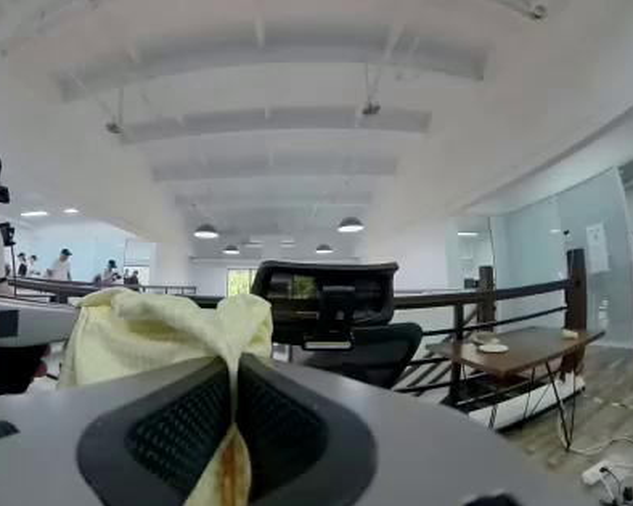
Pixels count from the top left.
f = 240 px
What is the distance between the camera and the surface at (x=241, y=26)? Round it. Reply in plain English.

Its depth is about 2.0 meters.

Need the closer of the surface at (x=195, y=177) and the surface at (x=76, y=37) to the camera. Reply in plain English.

the surface at (x=76, y=37)

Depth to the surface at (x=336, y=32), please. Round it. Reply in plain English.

Looks like 2.3 meters.

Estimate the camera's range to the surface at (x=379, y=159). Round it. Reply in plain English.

Close to 5.5 meters.

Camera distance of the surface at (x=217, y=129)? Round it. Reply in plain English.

Depth: 3.6 meters.

